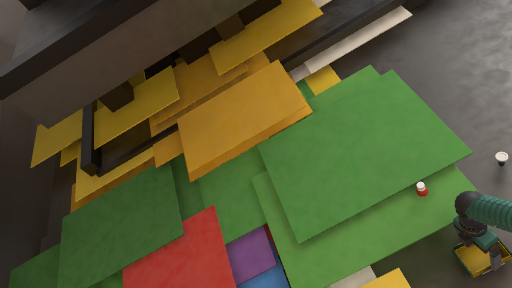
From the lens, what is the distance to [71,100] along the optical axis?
5.899 ft

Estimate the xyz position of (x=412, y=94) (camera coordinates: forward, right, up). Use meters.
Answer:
(1.554, 0.605, 0.191)

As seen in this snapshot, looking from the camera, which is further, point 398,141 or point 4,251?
point 4,251

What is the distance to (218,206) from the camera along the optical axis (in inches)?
66.22

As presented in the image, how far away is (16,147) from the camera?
269.6cm

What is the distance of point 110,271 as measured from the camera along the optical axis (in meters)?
1.706

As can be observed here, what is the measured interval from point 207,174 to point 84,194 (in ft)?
2.343

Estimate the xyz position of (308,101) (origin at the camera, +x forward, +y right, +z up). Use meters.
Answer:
(1.840, 0.240, 0.195)

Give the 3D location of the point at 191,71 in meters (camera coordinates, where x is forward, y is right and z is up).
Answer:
(2.246, -0.360, 0.405)

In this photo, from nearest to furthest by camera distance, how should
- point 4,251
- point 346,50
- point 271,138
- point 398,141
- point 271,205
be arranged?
point 398,141
point 271,205
point 271,138
point 346,50
point 4,251

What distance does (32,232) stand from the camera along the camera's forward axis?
2432 millimetres

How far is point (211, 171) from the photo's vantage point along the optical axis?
182.1 centimetres

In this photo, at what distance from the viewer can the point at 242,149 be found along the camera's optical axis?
1.806m

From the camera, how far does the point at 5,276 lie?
210.1 centimetres

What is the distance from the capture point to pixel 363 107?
1621mm

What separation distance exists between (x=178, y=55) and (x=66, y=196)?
3.448ft

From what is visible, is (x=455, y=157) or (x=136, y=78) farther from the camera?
(x=136, y=78)

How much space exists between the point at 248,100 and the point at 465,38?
0.982m

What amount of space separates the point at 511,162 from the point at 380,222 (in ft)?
1.593

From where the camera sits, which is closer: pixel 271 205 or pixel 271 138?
pixel 271 205

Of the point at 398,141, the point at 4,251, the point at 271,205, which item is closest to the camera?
the point at 398,141

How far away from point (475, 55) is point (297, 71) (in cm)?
77.9

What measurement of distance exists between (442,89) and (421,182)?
0.531 meters
